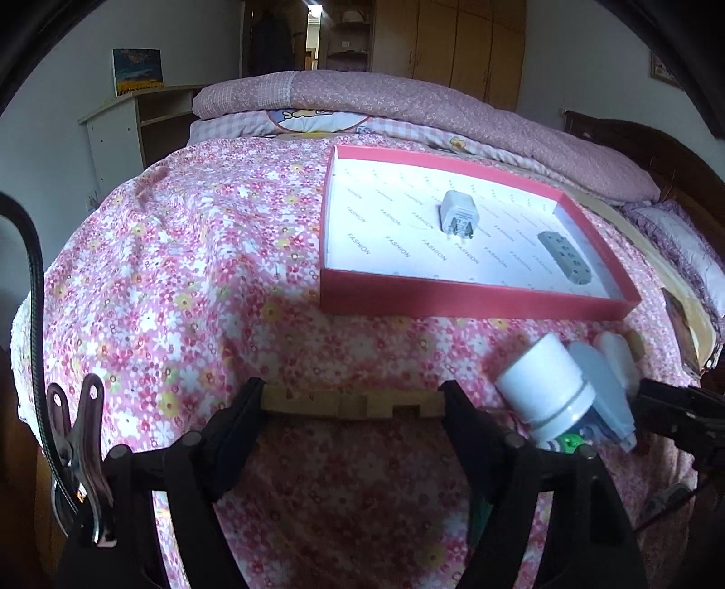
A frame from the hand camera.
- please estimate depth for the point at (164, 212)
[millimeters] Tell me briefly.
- The point at (164, 212) has a depth from the camera of 198 millimeters.
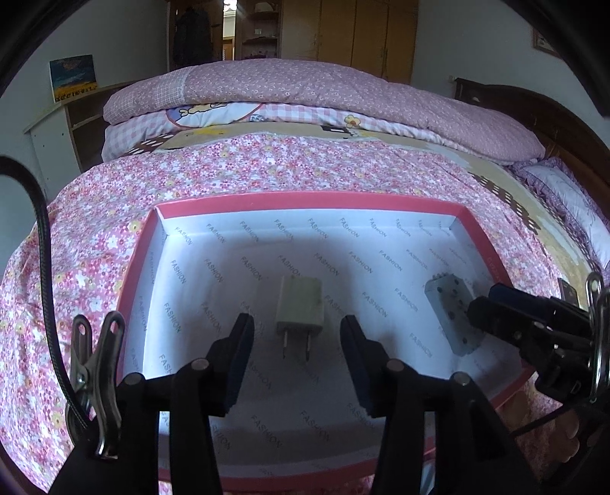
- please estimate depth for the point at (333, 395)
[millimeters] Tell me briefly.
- The point at (333, 395) has a depth from the camera of 115 millimeters.
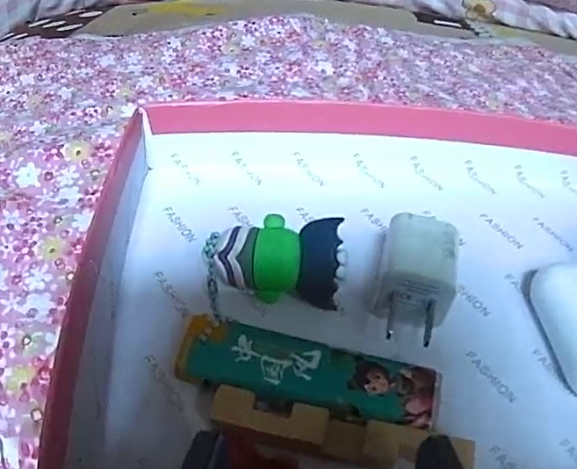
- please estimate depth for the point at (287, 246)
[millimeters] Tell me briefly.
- The point at (287, 246) has a depth from the camera of 175 millimeters.
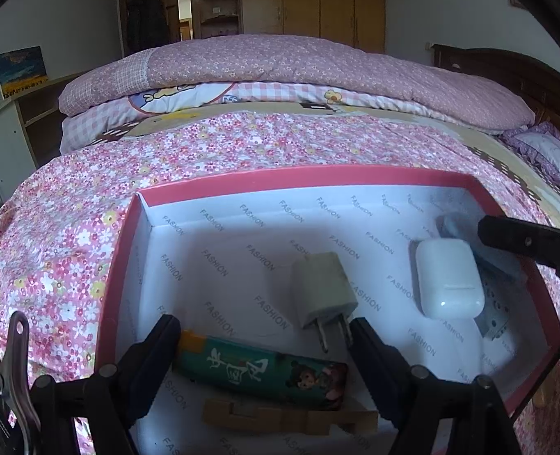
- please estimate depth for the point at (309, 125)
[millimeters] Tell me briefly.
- The point at (309, 125) has a depth from the camera of 364 millimeters.
